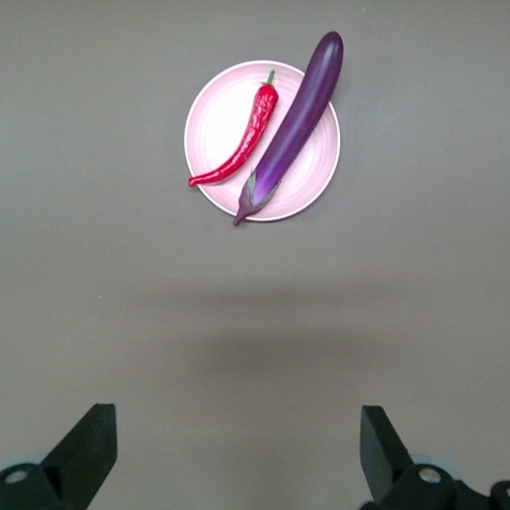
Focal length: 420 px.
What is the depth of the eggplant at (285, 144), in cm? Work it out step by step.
Actual size: about 23.0 cm
Edges: (248, 216), (341, 39)
Apparent size = sqrt((341 - 248)^2 + (216 - 39)^2) = 200 px
Distance from the camera = focal length * actual size / apparent size = 420 * 23.0 / 200 = 48.3 cm
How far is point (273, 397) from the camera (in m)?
0.584
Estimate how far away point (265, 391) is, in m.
0.584
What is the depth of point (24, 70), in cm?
54.1
